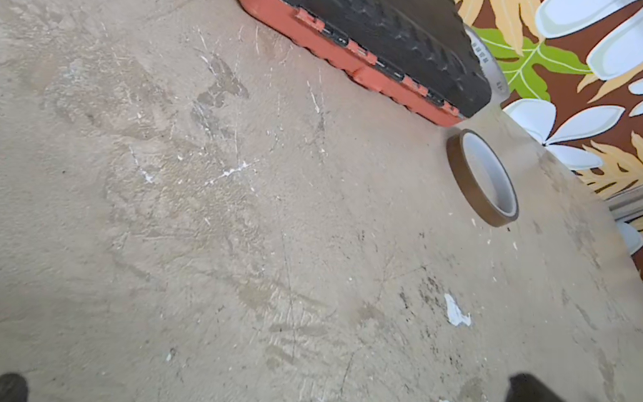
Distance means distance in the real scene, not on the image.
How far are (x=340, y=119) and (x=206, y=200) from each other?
0.15 meters

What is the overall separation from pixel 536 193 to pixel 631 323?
0.632ft

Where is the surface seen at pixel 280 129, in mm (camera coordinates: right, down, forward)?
(-27, -44, 303)

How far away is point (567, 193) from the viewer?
2.388 feet

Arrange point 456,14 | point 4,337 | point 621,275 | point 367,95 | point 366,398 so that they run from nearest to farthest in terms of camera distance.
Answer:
point 4,337
point 366,398
point 367,95
point 456,14
point 621,275

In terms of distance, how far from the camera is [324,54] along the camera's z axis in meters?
0.36

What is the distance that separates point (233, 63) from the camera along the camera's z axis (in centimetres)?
29.6

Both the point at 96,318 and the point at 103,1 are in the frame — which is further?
the point at 103,1

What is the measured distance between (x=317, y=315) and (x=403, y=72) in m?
0.21

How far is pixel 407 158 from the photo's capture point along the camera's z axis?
1.357ft

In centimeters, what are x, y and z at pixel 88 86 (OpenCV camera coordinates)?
(-10.9, -5.0, 20.9)

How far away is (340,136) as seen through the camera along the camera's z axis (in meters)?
0.35

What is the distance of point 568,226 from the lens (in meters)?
0.66

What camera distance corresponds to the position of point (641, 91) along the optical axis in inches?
28.10

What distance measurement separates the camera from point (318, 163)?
320 mm

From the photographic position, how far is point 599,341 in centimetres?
55.7

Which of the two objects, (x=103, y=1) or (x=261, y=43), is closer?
(x=103, y=1)

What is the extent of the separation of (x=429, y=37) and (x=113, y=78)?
266 millimetres

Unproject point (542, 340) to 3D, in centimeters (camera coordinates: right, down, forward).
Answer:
(18.6, 10.7, 45.8)

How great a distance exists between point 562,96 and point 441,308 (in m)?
0.48

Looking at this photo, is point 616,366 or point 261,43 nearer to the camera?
point 261,43

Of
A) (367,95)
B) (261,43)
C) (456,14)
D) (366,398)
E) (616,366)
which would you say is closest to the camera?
(366,398)

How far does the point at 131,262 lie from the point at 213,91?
0.374ft
